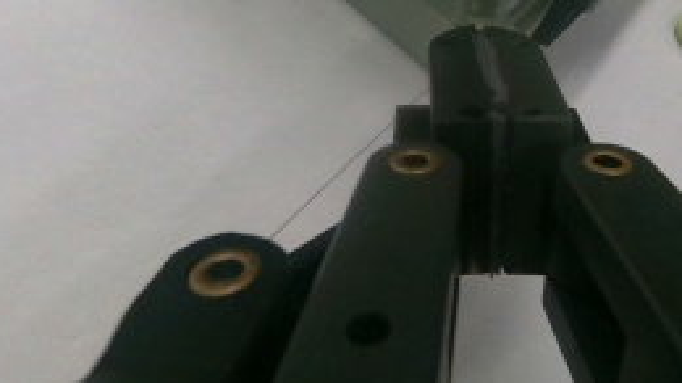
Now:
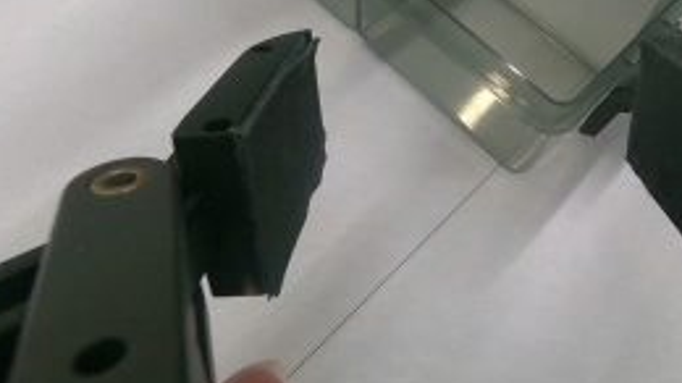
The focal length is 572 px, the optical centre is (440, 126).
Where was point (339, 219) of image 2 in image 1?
[246, 145]
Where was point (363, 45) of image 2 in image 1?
out of view
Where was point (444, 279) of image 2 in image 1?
hidden
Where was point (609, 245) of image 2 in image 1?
hidden
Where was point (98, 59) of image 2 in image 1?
out of view
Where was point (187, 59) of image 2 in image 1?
out of view
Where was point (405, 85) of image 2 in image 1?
out of view
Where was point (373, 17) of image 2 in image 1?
out of view
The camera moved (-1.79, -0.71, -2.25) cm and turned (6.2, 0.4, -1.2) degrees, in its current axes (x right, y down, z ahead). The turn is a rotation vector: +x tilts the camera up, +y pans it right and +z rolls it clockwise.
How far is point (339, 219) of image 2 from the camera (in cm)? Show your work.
In image 1: (246, 145)
Lens distortion: small
With the camera's turn undone = (246, 145) rotated by (-6.2, -0.4, 1.2) degrees = (239, 203)
Disparity in x = 239 - 339 = -100 px
Pixels from centre = 239 - 440 = -201 px
Depth = (focal length * move right - pixels from centre * move ahead) / disparity = (572 * (-1.79) - (-201) * (-2.25)) / (-100) = (-1023.88 - 452.25) / (-100) = -1476.13 / (-100) = 14.8 cm
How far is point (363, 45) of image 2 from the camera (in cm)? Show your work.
In image 1: out of view, so can't triangulate
Depth ≈ 17.3 cm
